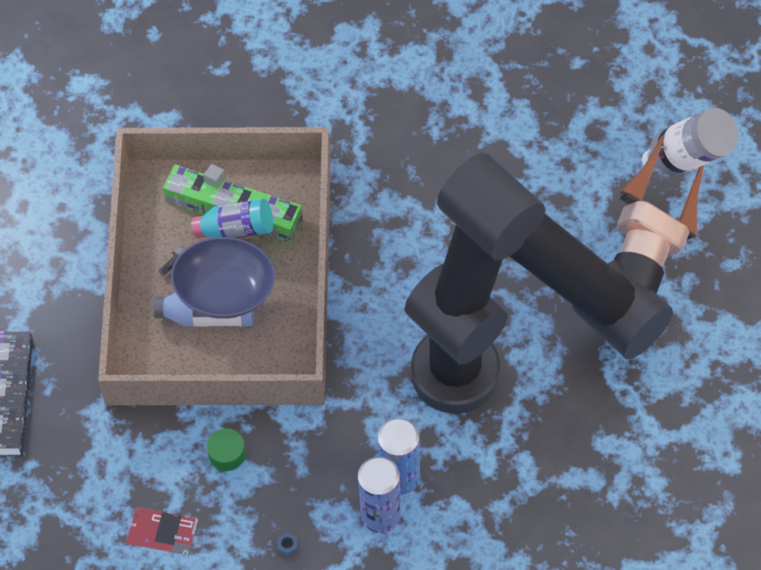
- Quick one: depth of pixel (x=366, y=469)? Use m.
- Maybe 3.22 meters.
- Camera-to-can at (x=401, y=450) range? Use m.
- Its depth is about 3.23 meters.
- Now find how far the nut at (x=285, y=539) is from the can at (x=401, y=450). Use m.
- They're about 0.21 meters apart.
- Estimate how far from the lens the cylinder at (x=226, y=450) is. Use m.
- It's roughly 3.35 meters from the lens.
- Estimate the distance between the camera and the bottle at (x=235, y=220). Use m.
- It's roughly 3.46 meters from the lens.
